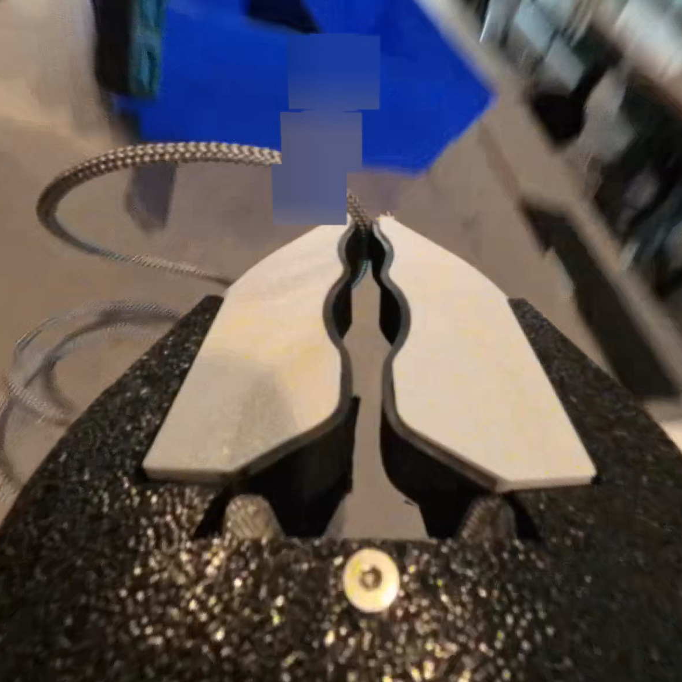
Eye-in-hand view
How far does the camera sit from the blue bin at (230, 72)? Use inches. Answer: 10.4 inches.
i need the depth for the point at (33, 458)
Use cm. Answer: 20.3 centimetres.
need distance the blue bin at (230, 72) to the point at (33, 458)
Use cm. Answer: 22.3 centimetres.
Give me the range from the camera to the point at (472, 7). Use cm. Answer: 326.1 centimetres.
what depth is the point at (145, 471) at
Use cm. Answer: 7.0 centimetres.
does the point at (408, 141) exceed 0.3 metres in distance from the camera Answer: Yes.
